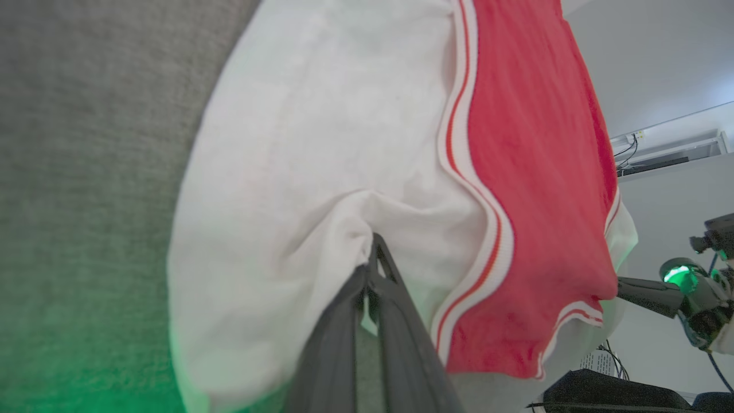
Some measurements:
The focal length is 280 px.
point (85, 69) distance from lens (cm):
5.5
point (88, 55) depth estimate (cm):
5.5
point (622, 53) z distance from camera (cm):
75.5
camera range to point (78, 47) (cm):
5.5
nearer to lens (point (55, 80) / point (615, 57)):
point (55, 80)
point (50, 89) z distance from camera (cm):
5.2
